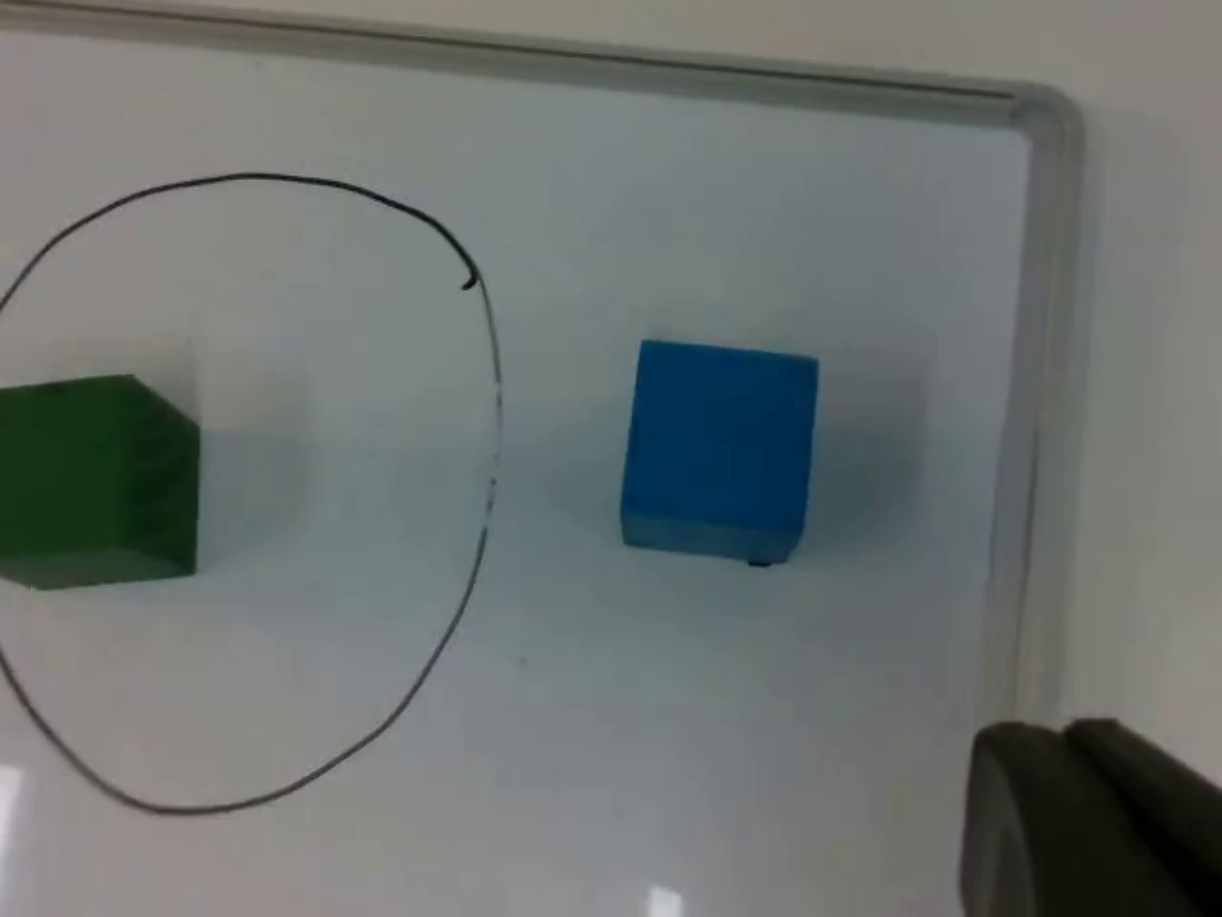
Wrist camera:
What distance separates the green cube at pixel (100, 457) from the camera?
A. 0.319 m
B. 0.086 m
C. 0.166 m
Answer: A.
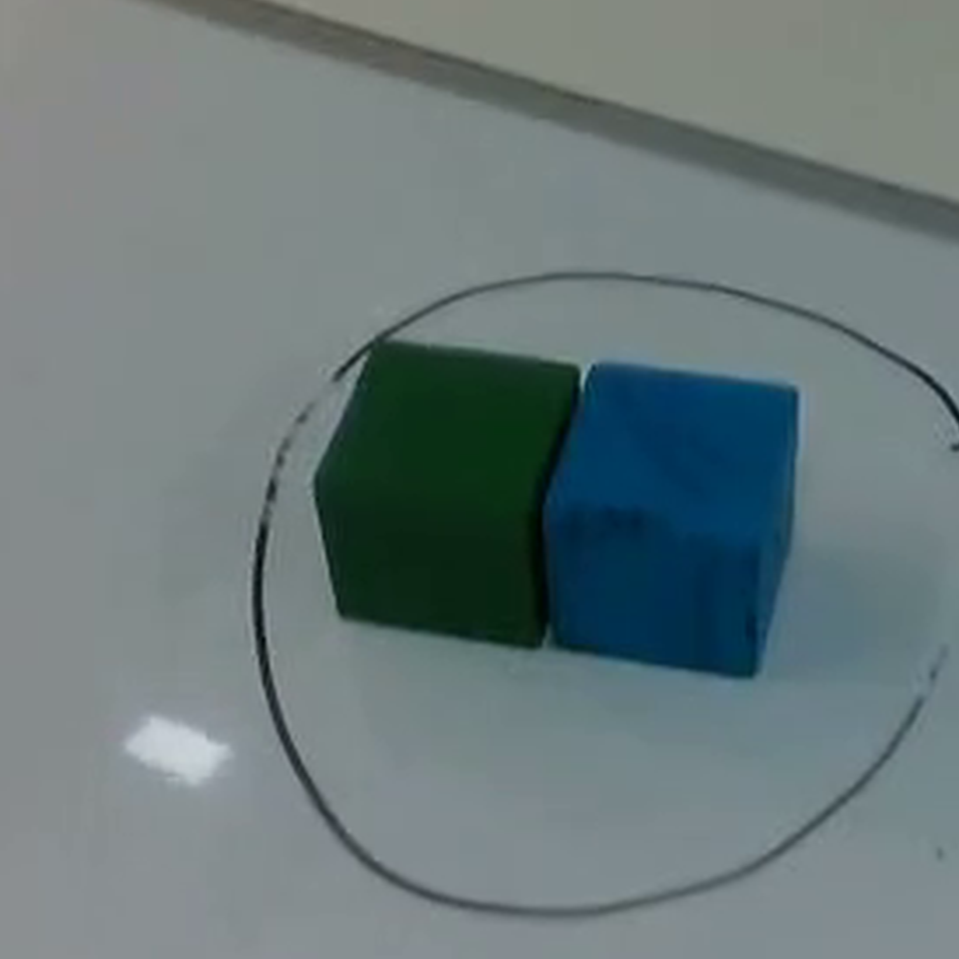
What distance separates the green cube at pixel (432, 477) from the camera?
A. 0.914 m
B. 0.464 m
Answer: B.
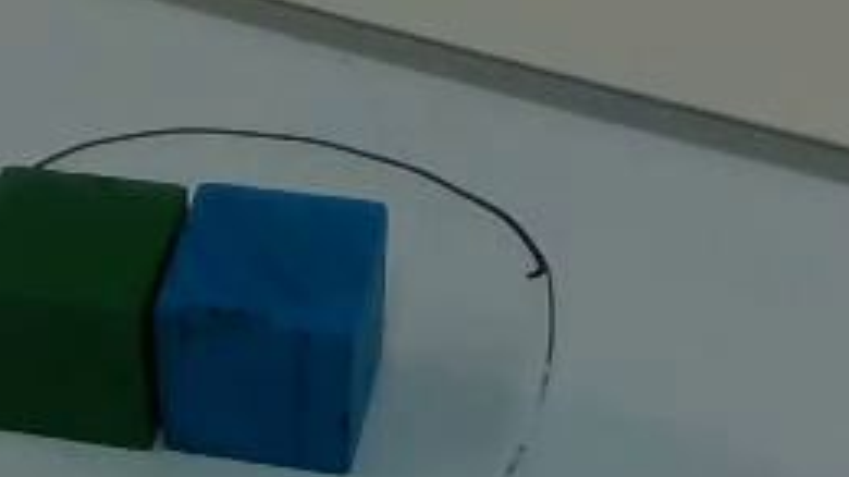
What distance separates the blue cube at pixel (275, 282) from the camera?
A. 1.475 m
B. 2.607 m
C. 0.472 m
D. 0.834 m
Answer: C.
